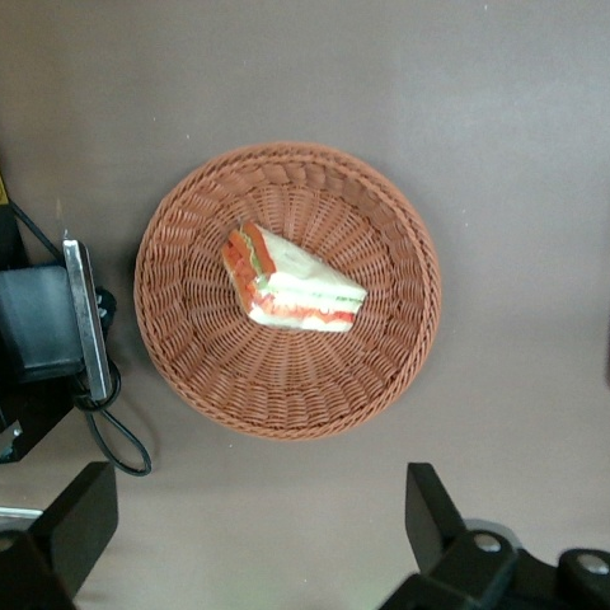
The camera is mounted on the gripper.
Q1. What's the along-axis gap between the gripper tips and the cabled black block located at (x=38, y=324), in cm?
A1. 31.5 centimeters

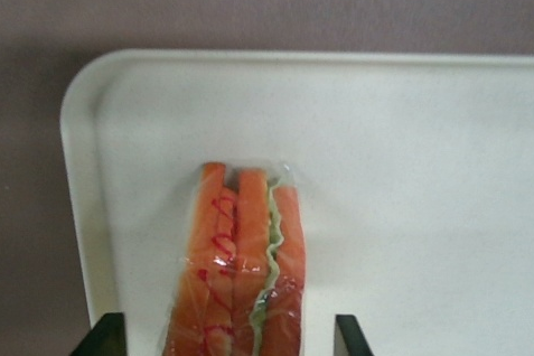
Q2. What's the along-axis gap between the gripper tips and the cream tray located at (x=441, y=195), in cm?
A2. 5.7 centimeters

